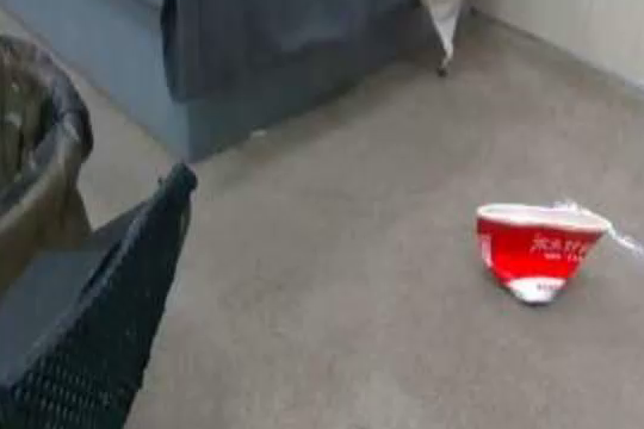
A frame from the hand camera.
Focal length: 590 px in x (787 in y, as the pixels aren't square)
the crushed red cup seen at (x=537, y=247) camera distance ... 70.8cm.
